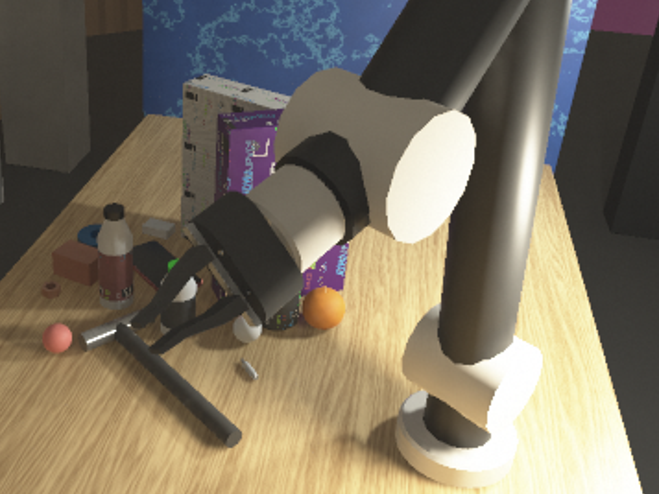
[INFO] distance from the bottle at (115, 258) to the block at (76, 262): 11 cm
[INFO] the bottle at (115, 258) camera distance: 114 cm
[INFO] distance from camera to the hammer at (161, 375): 105 cm
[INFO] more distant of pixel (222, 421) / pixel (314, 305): pixel (314, 305)
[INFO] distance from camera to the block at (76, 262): 122 cm
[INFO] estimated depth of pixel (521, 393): 96 cm
